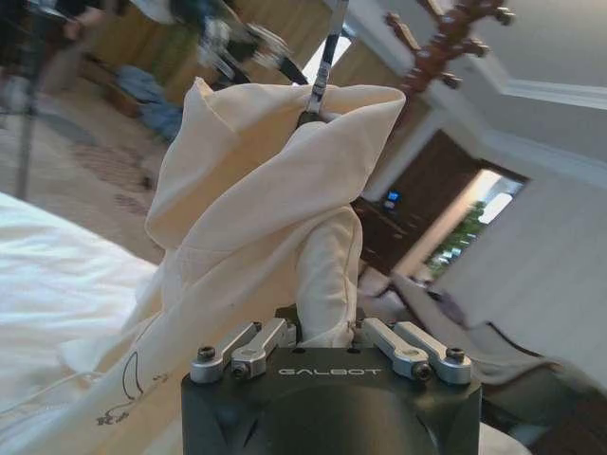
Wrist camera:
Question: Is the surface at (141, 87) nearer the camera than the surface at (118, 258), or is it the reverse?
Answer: the surface at (118, 258)

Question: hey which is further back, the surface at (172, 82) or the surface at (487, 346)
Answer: the surface at (172, 82)

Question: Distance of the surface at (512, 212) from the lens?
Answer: 13.6 ft

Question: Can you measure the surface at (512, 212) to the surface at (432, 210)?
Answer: 3.7 ft

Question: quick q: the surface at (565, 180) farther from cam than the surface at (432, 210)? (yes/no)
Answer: no

